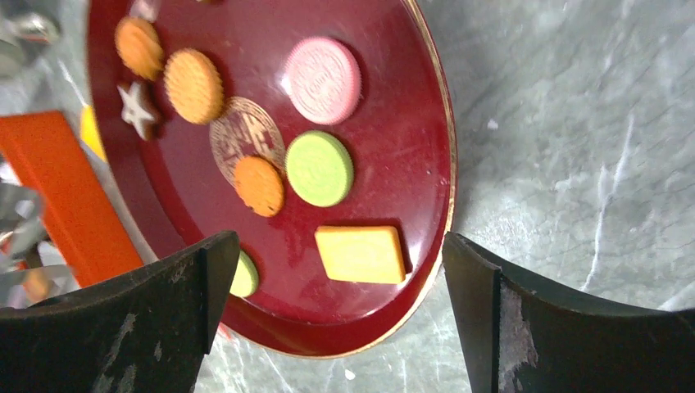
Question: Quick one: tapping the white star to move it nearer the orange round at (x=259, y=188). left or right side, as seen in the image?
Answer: Left

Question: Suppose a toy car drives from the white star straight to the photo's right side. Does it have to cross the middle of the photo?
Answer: Yes

